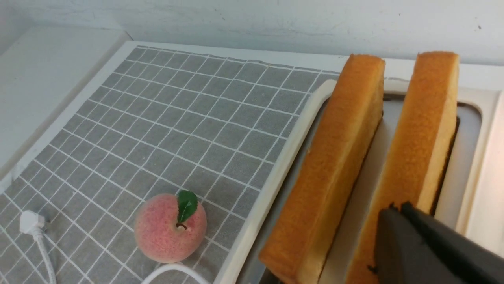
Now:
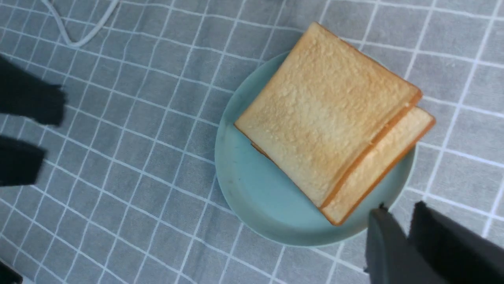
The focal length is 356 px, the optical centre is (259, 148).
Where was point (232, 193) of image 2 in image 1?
out of view
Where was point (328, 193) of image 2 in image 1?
out of view
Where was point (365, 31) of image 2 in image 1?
out of view
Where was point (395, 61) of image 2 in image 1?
out of view
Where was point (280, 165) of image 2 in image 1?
out of view
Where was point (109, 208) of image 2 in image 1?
out of view
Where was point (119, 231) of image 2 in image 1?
out of view
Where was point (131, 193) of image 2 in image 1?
out of view
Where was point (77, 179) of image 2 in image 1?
out of view
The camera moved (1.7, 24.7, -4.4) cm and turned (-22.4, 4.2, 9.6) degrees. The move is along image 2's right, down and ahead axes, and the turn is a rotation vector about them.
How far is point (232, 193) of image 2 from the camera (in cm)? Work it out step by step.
Same point in image 1: out of view, so can't triangulate
Estimated depth ≈ 35.2 cm
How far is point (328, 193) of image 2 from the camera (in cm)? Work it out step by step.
Same point in image 1: out of view, so can't triangulate
Estimated depth ≈ 28.4 cm
